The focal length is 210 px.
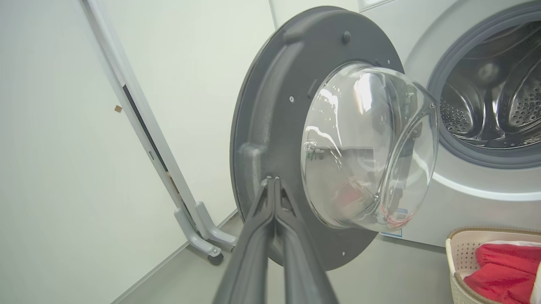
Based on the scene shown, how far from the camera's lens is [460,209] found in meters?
0.492

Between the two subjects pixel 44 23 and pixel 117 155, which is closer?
pixel 44 23

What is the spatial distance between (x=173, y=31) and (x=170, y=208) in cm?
56.4

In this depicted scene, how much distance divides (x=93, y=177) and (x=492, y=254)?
0.963 m

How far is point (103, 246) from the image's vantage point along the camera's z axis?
1.873 feet

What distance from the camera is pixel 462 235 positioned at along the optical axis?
49.0 cm

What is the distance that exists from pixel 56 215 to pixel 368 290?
2.700ft

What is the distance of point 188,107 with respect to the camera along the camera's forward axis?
0.666 meters

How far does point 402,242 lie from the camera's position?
2.093ft

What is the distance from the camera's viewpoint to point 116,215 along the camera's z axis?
584 mm

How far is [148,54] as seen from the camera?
549mm

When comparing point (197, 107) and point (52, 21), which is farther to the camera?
point (197, 107)

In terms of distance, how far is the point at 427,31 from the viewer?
37.5cm

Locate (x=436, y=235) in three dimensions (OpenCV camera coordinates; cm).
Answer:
(45.5, 24.9, 55.0)

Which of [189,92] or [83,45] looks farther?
[189,92]

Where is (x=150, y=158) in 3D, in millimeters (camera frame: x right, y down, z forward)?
(-358, 40, 614)

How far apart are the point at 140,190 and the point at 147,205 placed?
0.057 metres
